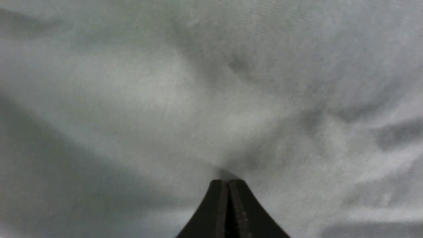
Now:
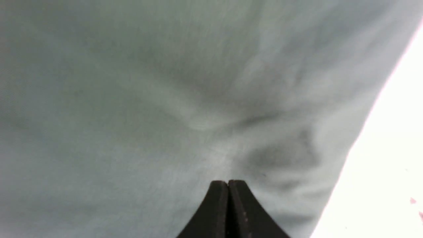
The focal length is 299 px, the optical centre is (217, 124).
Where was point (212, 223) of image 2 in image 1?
on the gripper
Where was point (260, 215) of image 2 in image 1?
on the gripper
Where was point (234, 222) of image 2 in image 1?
on the gripper
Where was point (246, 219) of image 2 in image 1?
on the gripper
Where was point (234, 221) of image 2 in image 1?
on the gripper
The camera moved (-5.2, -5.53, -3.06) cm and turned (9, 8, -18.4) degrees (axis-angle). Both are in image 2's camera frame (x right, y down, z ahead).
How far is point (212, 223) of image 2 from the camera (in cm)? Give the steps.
Match in image 1: it moves with the camera, so can't triangulate
Estimated depth ≈ 8.3 cm
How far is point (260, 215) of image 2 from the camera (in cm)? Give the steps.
Match in image 1: it moves with the camera, so can't triangulate
Estimated depth ≈ 8.7 cm
